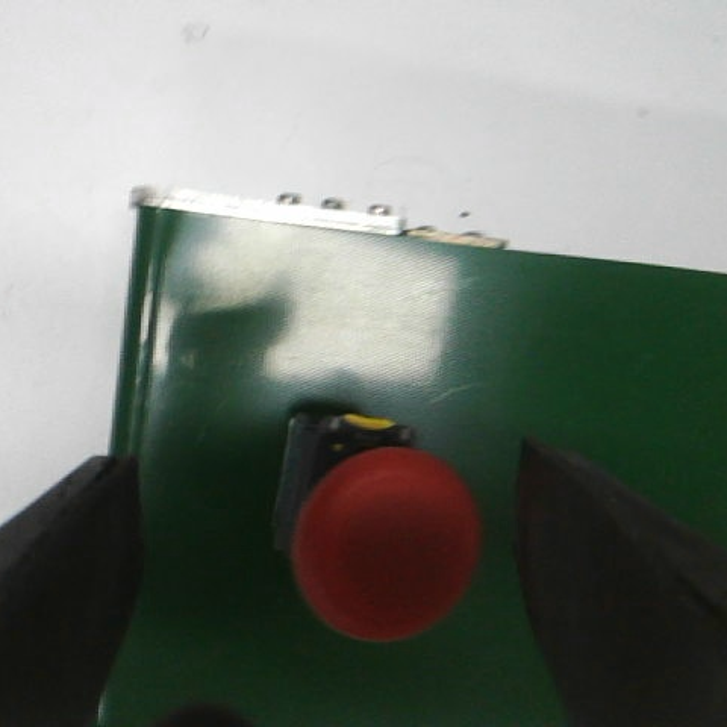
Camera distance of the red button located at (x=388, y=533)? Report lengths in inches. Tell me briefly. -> Depth: 6 inches.
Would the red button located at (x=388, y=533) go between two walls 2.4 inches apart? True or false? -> true
